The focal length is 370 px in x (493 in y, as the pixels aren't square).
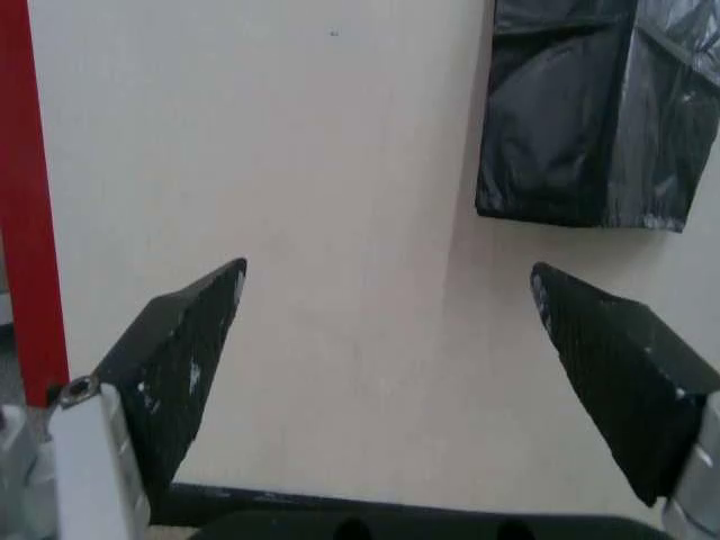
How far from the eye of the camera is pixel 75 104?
0.359 meters

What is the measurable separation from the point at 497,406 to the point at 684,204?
10.75 inches

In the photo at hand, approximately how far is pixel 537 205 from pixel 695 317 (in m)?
0.331

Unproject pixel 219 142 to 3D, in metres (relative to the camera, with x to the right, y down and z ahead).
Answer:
(-0.144, -0.101, 0.377)

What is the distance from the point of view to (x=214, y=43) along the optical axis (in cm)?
35.1

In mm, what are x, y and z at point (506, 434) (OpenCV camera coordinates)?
(207, 170, 507)

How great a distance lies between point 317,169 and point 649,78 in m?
0.303

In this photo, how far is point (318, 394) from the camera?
471 millimetres

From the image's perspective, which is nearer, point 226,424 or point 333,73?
point 333,73

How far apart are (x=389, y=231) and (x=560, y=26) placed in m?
0.211

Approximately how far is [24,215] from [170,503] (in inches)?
14.76

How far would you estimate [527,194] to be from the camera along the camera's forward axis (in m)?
0.322

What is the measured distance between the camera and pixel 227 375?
45.5cm

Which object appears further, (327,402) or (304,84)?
(327,402)

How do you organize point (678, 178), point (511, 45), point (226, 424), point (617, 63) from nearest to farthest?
point (617, 63) < point (511, 45) < point (678, 178) < point (226, 424)

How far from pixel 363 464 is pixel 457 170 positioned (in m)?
0.320

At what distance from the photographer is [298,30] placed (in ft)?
1.155

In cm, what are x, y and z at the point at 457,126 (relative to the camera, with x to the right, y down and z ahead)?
(10.5, -11.6, 38.6)

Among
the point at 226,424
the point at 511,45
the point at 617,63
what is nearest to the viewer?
the point at 617,63

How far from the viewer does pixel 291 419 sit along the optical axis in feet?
1.571

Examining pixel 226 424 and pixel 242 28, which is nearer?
pixel 242 28

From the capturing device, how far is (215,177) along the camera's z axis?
1.268 feet

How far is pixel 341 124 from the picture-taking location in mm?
379
